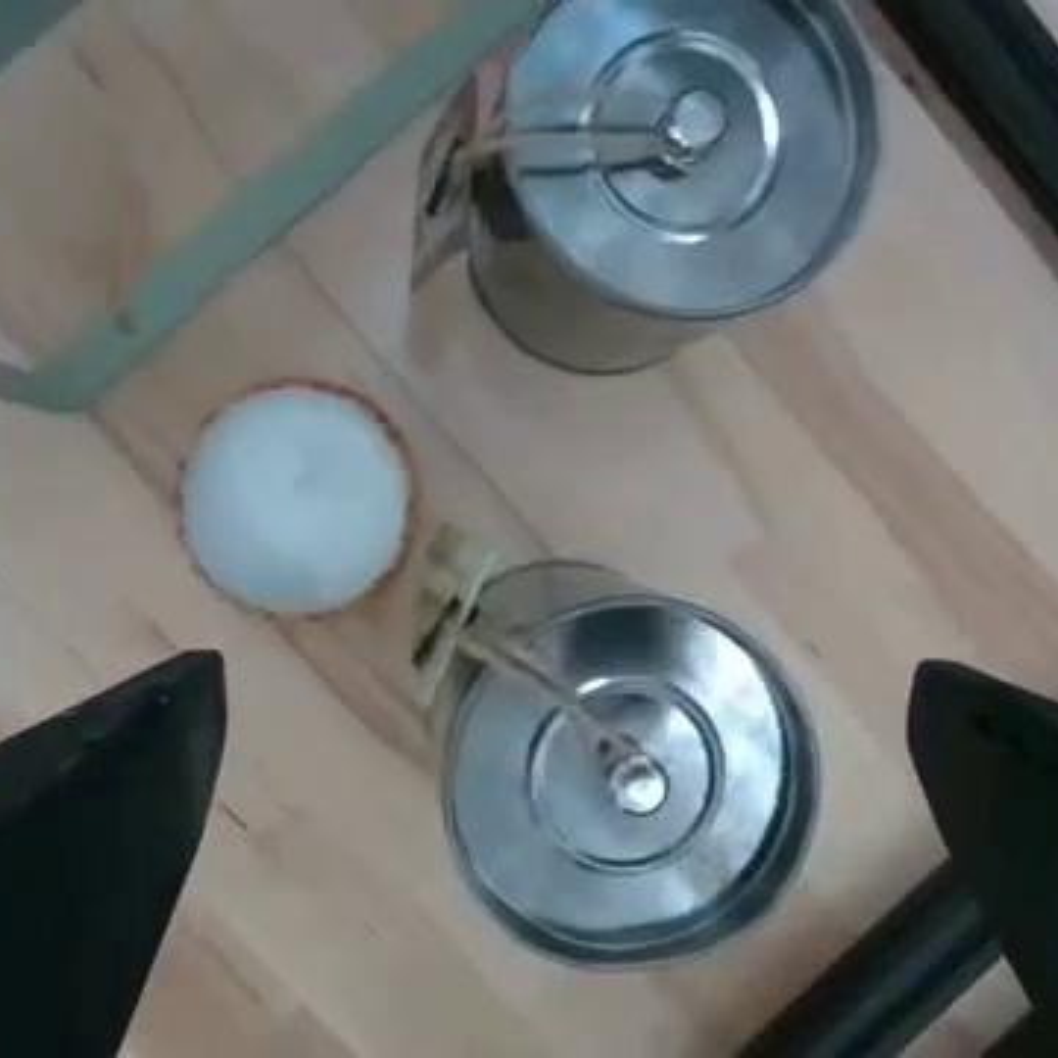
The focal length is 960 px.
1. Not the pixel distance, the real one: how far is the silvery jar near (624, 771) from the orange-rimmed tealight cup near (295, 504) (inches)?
Approximately 4.1 inches
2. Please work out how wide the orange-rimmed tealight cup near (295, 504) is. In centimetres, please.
Approximately 5.6 centimetres
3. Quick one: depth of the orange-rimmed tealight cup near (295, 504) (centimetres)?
Approximately 23.9 centimetres
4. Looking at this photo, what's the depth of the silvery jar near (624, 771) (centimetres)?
Approximately 19.0 centimetres
